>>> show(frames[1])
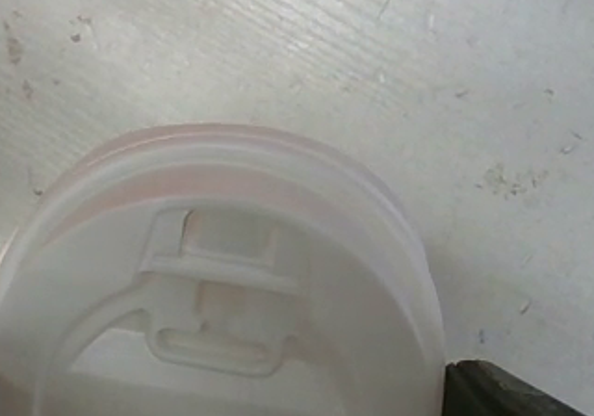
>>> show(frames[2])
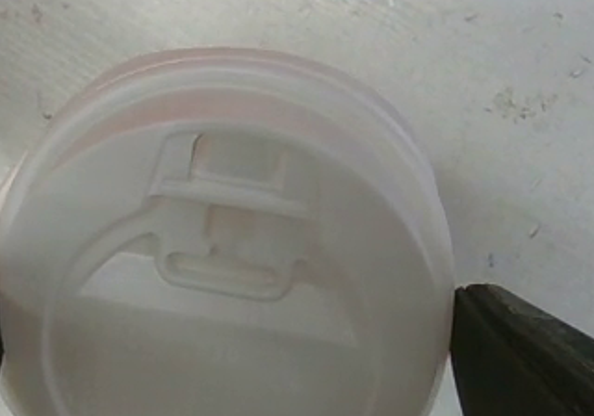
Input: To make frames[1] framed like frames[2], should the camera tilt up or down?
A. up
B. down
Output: B
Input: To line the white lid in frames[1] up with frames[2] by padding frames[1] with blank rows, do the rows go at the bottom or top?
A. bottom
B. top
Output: A
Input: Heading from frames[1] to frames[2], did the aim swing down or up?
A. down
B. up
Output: A
